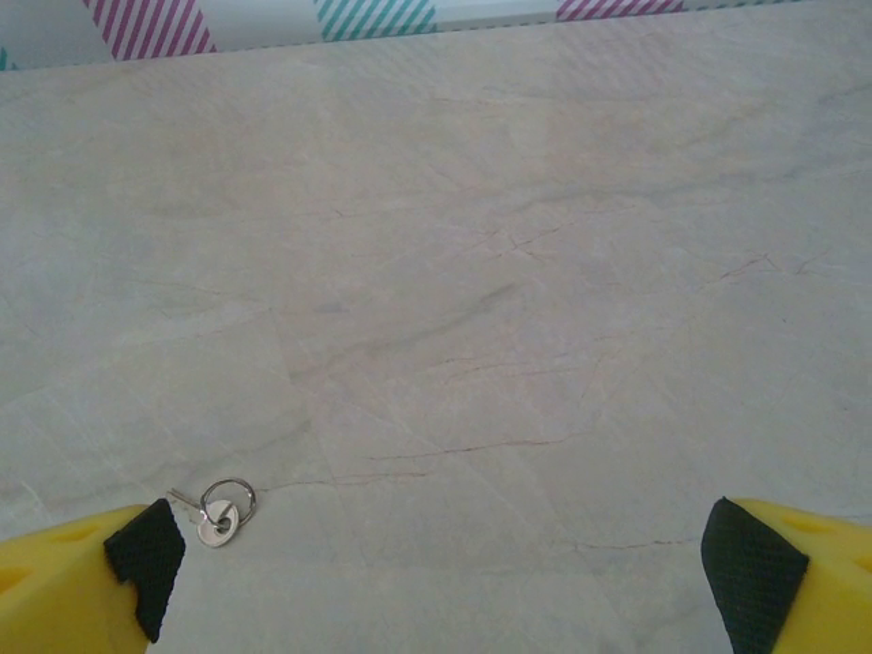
How far away is the key near [217, 523] from the hand's fingertips?
Answer:
106 millimetres
